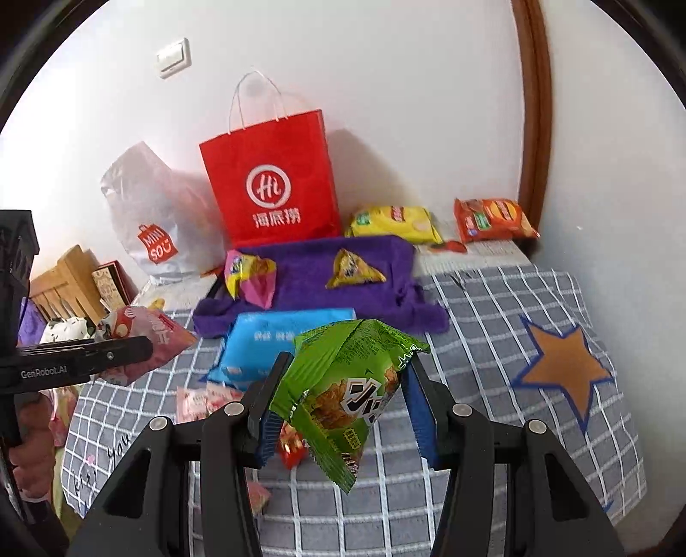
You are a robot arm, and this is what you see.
Query: Range to the green snack bag at pixel [348, 386]?
A: 15 centimeters
B: 9 centimeters
Result: B: 9 centimeters
Query: How far away from the viewer does the spot at [473, 151] sit?
A: 49 centimeters
B: 77 centimeters
C: 121 centimeters
Result: A: 49 centimeters
Query: What's the distance to the spot at [350, 363] from the camera position?
A: 9 centimeters
B: 34 centimeters
C: 18 centimeters
Result: A: 9 centimeters
Query: how much behind the pink bag at pixel [163, 347] is the spot at [392, 423]
A: 6 centimeters
B: 9 centimeters
Result: B: 9 centimeters
Query: Is the spot at [248, 274] more remote from the camera than the spot at [296, 205]?
A: No
B: Yes
Result: A: No
Query: What is the depth value of the spot at [365, 200]?
A: 123 centimeters
B: 57 centimeters
C: 26 centimeters
Result: B: 57 centimeters
